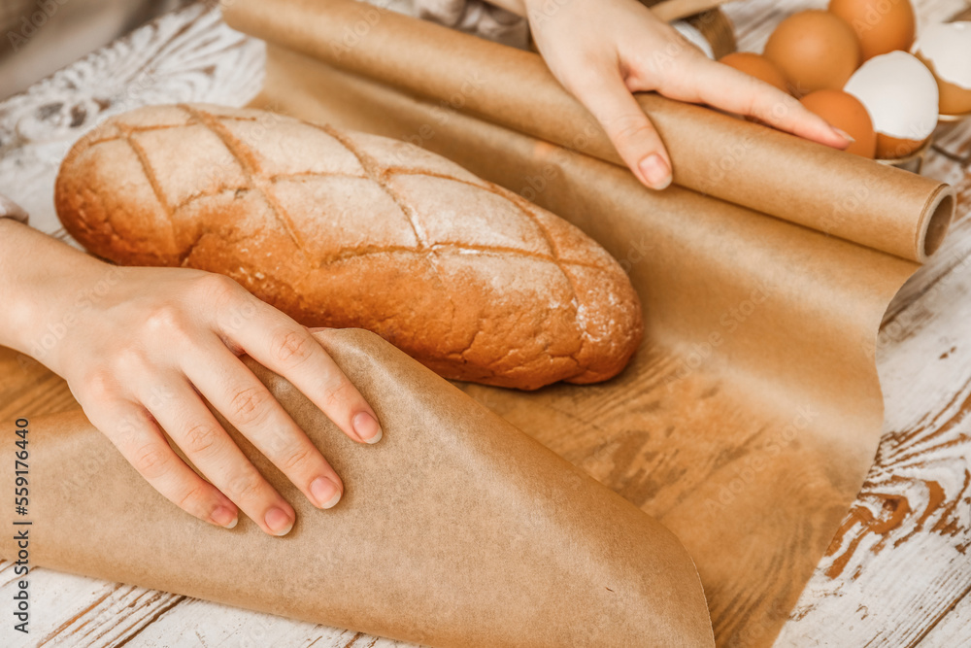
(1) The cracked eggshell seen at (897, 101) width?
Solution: 0.047 m
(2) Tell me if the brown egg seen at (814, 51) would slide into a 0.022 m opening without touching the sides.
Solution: No
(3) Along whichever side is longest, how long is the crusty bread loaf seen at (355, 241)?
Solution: 0.257 m
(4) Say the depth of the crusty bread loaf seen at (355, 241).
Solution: 0.405 m
